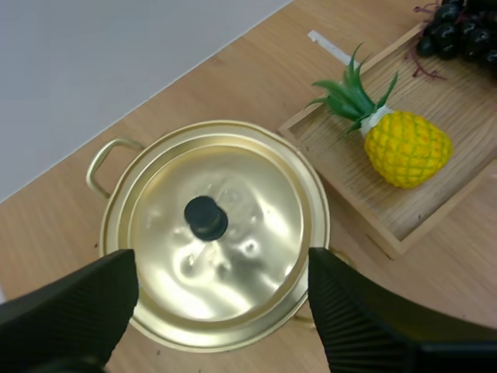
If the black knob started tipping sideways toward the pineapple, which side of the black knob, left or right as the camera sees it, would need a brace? right
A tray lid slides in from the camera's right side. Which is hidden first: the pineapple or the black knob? the pineapple
